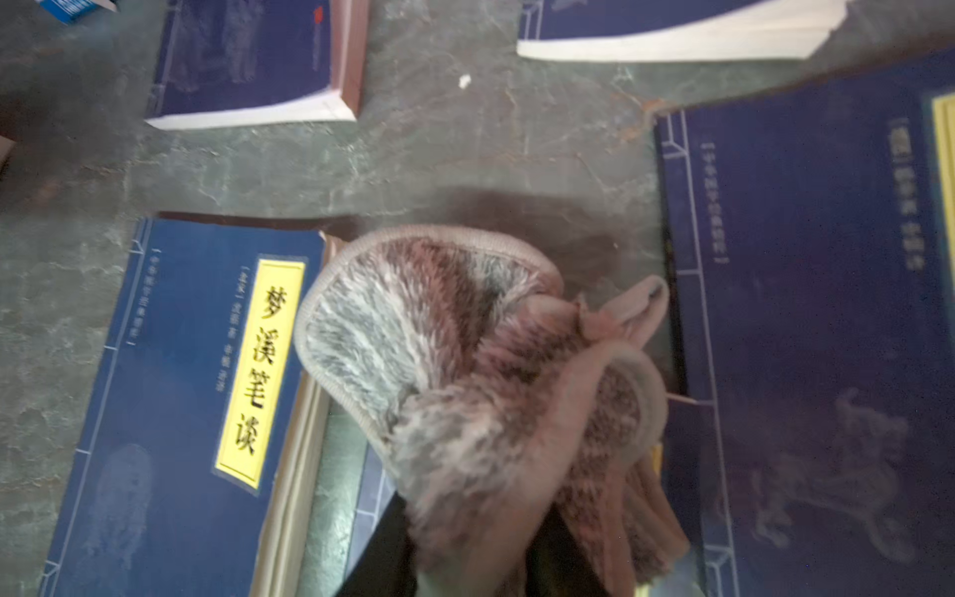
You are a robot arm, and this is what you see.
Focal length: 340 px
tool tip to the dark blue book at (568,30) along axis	13.5 cm
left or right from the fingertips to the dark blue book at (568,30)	Right
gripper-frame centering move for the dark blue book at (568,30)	4.5 cm right and 12.2 cm up
